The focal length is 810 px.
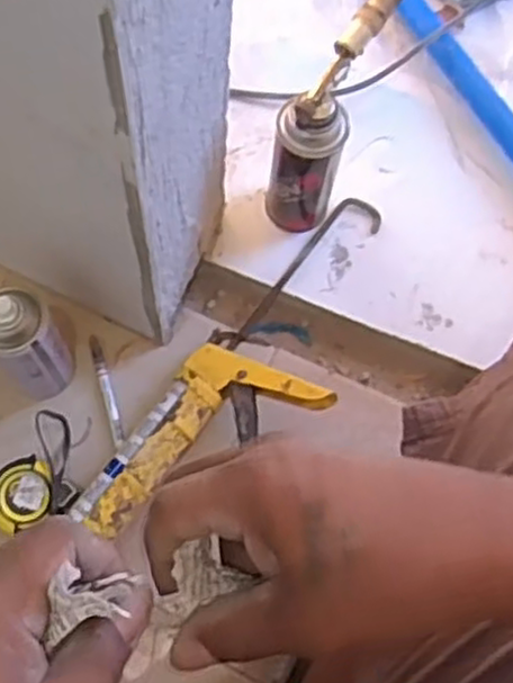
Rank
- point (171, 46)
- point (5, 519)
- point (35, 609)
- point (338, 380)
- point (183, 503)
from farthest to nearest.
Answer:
point (338, 380), point (5, 519), point (171, 46), point (183, 503), point (35, 609)

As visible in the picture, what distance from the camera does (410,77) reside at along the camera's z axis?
93.4cm

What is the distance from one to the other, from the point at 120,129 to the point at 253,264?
0.409 m

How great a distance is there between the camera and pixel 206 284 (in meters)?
0.866

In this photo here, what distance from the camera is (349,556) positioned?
290 mm

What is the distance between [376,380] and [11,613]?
2.051ft

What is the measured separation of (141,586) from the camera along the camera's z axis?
311 mm

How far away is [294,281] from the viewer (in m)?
0.849

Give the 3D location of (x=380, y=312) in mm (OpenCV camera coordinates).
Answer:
(127, -31, 845)

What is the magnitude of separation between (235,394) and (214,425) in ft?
0.161

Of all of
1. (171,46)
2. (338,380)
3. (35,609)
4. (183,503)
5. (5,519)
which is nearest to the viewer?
(35,609)

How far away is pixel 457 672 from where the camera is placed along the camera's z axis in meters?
0.452

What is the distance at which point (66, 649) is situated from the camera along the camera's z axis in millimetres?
287

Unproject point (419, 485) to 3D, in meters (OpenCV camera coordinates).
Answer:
(0.057, 0.051, 0.297)

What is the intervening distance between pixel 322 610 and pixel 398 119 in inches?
28.43

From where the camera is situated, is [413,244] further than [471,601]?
Yes

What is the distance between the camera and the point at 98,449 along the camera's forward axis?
0.812 meters

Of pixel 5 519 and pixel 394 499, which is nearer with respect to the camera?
pixel 394 499

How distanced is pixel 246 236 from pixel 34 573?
621 millimetres

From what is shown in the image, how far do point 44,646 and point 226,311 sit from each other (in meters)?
0.609

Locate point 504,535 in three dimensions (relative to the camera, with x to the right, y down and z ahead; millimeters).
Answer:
(84, 66, 290)

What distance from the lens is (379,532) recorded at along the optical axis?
11.38 inches

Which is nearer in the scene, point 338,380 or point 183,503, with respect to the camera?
point 183,503
